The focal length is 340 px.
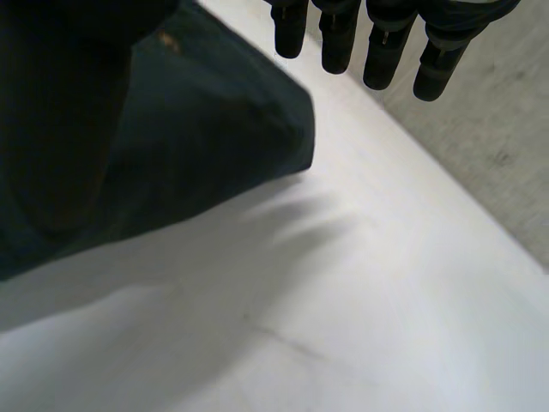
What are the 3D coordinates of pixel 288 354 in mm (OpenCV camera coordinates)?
(9, 76, 169)

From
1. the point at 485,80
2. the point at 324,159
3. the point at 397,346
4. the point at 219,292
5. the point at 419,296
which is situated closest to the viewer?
the point at 219,292

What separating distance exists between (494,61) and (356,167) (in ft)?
1.105

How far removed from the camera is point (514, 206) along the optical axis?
523 millimetres

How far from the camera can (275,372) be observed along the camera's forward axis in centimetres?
15.9

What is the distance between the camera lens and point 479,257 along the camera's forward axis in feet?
1.273

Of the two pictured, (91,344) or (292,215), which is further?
(292,215)

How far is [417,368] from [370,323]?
0.131ft

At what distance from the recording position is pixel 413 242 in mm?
319

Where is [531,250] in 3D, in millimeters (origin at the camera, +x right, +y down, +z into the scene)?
(402, 73, 517)

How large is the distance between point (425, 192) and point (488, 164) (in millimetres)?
189

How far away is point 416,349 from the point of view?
221mm

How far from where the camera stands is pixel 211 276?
0.176m

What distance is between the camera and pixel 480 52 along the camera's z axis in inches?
20.37

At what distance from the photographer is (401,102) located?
60.7 centimetres

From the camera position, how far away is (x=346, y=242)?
0.852 feet

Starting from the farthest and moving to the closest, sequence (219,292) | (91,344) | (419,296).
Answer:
(419,296) > (219,292) > (91,344)

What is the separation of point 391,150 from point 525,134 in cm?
21.3

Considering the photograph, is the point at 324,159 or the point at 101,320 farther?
the point at 324,159

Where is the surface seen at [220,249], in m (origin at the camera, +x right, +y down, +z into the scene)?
(-0.029, 0.026, 0.191)

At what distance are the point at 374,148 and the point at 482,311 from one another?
0.222 metres

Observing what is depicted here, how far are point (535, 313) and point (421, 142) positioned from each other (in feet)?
1.061

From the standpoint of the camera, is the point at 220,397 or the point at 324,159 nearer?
the point at 220,397
